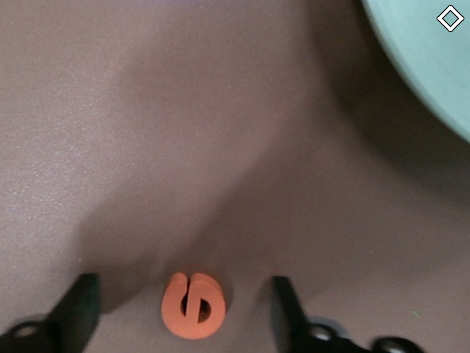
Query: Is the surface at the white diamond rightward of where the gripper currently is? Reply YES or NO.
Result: YES
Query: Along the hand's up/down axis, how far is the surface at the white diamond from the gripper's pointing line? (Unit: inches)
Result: 4.4 in up
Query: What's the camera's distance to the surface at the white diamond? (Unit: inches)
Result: 5.2 in
